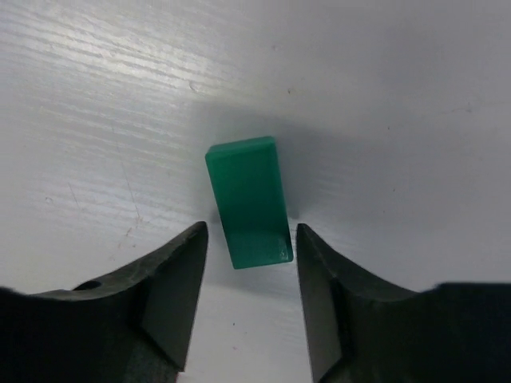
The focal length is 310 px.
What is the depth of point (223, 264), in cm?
17.0
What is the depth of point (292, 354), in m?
0.20
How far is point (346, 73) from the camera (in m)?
0.13
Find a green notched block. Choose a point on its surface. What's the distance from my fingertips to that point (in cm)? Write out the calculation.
Where the fingertips would meet: pixel (250, 229), depth ≈ 14.9 cm
Green notched block: pixel (243, 171), depth ≈ 13.4 cm
Forward = object depth - fingertip depth = 13.4 - 14.9 = -1.5 cm
Right of the fingertips ≈ -0.2 cm
Down from the fingertips ≈ -2.7 cm
Straight-line distance = sqrt(forward^2 + right^2 + down^2) = sqrt((-1.5)^2 + (-0.2)^2 + (-2.7)^2) = 3.1 cm
